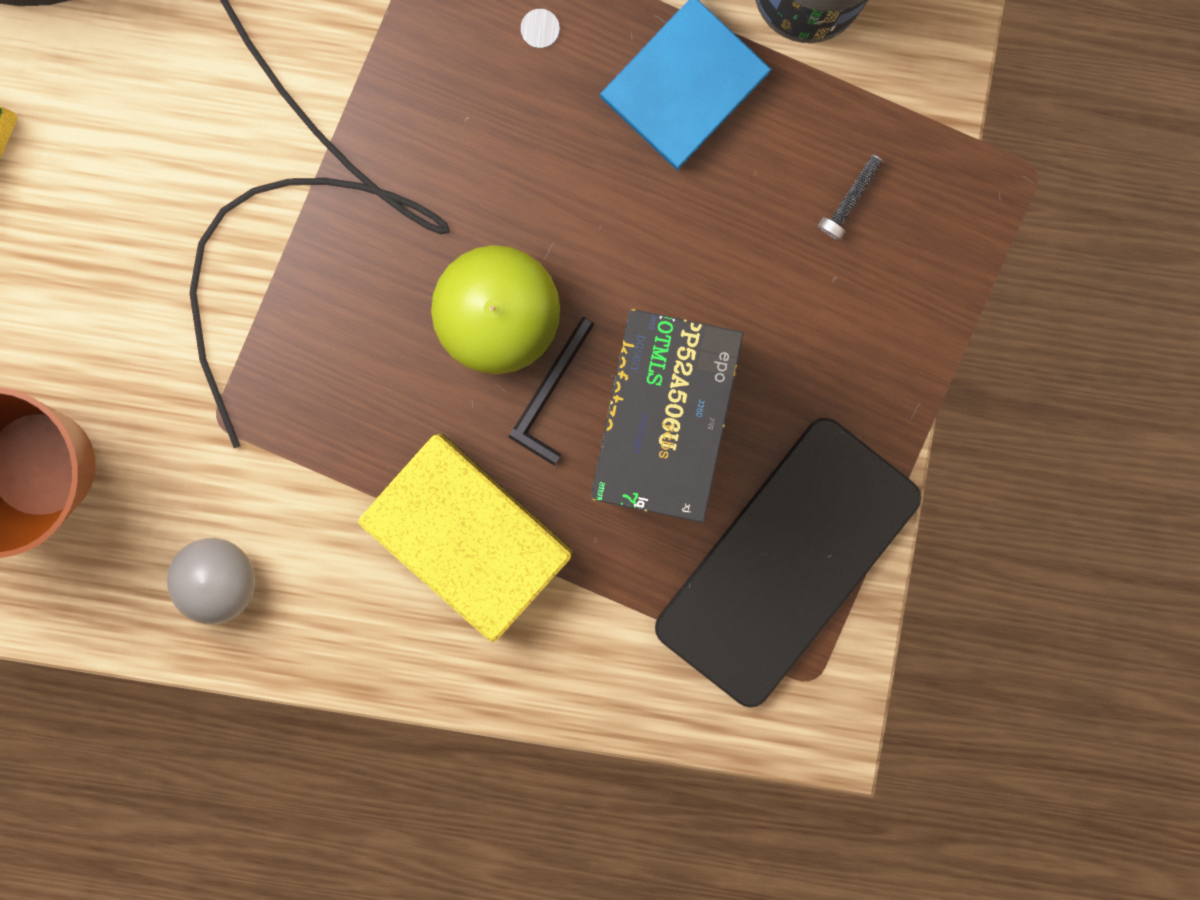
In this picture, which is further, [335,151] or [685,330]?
[335,151]

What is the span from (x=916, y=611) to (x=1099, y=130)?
44.7cm

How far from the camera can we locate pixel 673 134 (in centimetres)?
127.3

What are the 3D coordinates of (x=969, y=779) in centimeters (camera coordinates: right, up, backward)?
(32.4, -28.9, -201.3)

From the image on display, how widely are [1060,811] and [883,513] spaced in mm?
812

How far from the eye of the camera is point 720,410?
1.157 m

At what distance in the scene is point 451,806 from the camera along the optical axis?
2016 mm

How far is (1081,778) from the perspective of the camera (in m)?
2.012

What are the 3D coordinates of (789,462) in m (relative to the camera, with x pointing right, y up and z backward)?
(0.106, -0.007, -1.291)

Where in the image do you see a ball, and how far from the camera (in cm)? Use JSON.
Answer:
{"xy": [211, 581], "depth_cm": 125.6}

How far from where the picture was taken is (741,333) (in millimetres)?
1156

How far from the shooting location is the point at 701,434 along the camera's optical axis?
115.8 centimetres

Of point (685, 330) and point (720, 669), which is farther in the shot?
point (720, 669)

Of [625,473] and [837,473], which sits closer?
[625,473]

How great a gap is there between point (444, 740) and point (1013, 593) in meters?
0.514

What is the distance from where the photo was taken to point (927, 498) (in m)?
2.004

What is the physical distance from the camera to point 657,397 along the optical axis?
1.157m

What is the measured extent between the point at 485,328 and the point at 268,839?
913 millimetres

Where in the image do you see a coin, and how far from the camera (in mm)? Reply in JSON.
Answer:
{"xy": [540, 28], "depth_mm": 1289}
